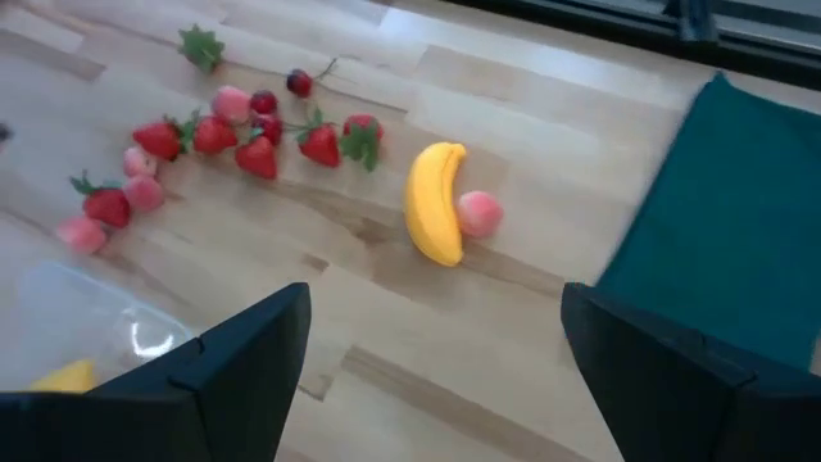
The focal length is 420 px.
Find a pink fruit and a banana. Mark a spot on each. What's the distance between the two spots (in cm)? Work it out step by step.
Pink fruit: at (480, 212), depth ≈ 28.6 cm
Banana: at (431, 223), depth ≈ 28.3 cm
Offset in the image plane ≈ 3.4 cm
Depth offset = 28.6 − 28.3 = 0.3 cm
Distance = √(offset in the image plane² + depth offset²) = √(3.4² + 0.3²) = 3.4 cm
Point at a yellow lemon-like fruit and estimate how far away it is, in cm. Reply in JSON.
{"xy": [72, 379], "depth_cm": 26.6}
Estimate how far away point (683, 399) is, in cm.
7.0
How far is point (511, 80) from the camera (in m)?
0.354
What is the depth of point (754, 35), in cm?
31.7
